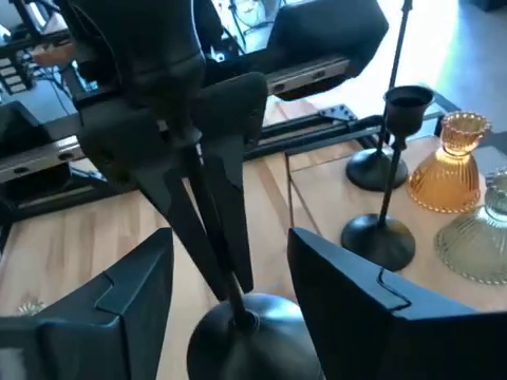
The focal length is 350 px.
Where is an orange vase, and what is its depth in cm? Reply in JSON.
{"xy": [443, 185], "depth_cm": 36.2}
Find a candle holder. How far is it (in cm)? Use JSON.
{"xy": [377, 236], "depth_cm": 34.0}
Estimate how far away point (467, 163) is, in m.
0.348
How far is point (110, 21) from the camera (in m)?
0.109
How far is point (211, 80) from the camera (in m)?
0.139
